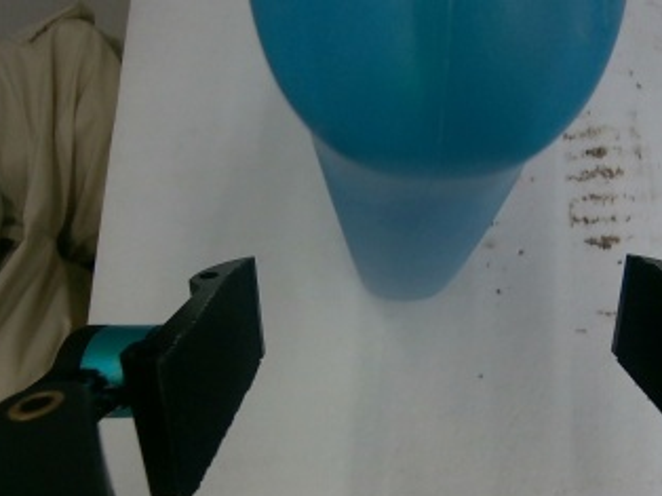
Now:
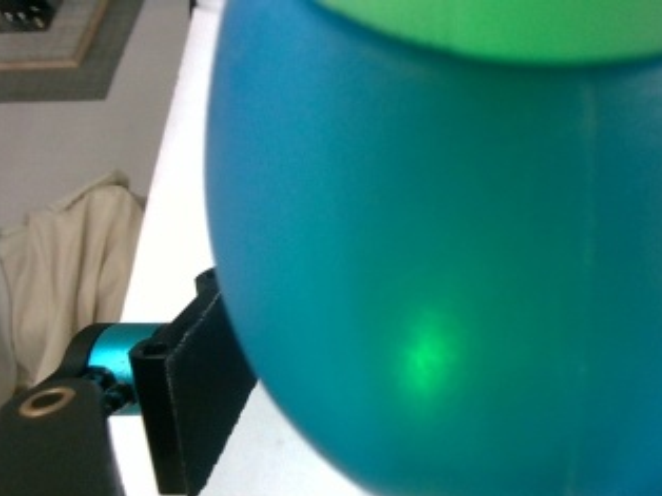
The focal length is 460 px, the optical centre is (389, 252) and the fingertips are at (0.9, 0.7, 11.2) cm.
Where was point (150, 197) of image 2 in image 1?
[125, 48]
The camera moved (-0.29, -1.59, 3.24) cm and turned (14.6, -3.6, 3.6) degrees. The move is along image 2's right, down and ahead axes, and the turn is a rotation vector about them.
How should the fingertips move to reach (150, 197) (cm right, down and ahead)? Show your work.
Match in image 1: (125, 48)
Lens distortion: too large to triangulate
Depth by eye ~ 23.7 cm
Right of the camera = (x - centre x) * depth / focal length = (150 - 389) * 23.7 / 460 = -12.3 cm
Down from the camera = (y - centre y) * depth / focal length = (197 - 252) * 23.7 / 460 = -2.8 cm
From the fingertips = (right, down, depth) - fingertips = (-12.3, -2.8, 23.7) - (0.9, 0.7, 11.2) = (-13.2, -3.5, 12.5) cm
Would the fingertips close on that exact spot? no
